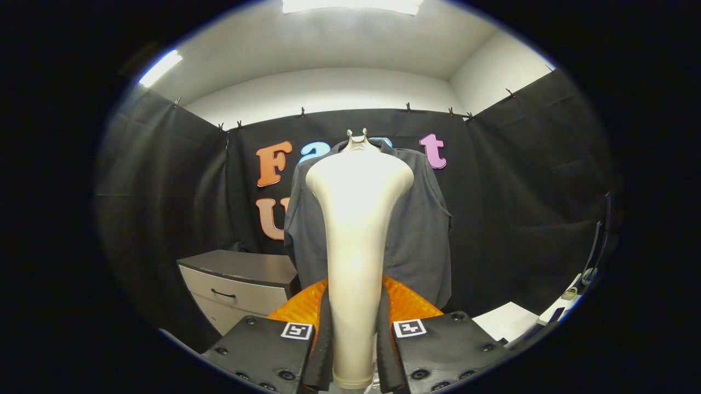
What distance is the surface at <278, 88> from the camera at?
About 52.4 inches
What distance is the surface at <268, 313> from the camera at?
About 16.9 inches
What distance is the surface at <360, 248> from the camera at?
About 4.3 inches
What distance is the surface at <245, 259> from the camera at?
About 25.3 inches
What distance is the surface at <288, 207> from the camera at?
About 18.7 inches
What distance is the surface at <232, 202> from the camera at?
About 48.4 inches
